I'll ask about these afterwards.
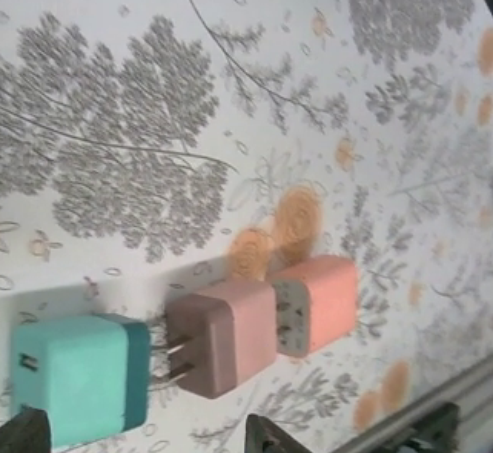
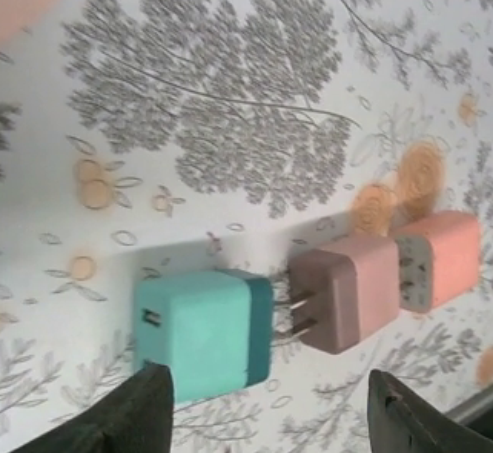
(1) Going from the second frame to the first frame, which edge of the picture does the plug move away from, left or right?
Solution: right
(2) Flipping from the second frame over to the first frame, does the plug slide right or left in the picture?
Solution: left
